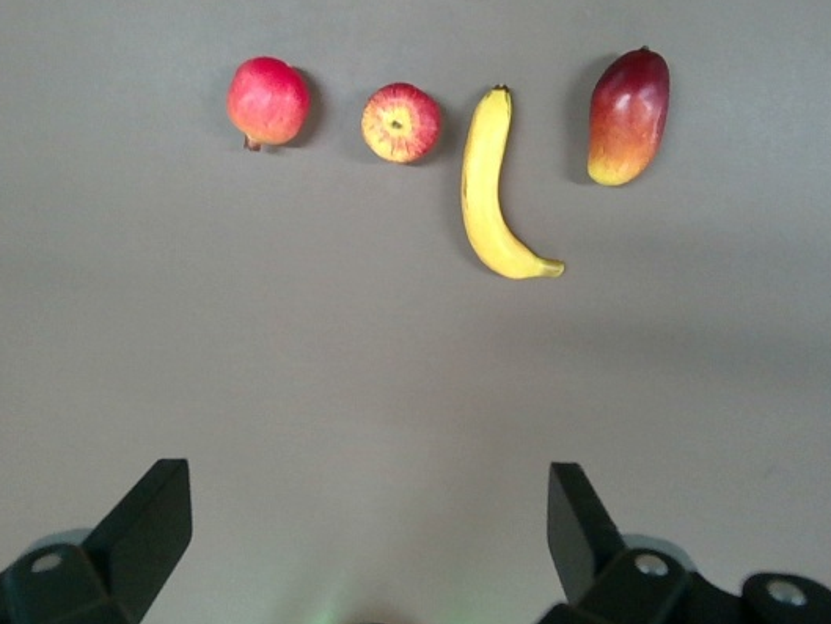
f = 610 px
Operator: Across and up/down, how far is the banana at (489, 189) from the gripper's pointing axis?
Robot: 8.7 centimetres right, then 9.7 centimetres up.
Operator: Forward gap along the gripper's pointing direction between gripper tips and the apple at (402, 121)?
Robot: About 39.5 centimetres.
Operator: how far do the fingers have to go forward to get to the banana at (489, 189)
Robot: About 42.1 centimetres.
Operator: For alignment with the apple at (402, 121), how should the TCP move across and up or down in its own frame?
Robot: 0.6 centimetres right, then 15.6 centimetres up.
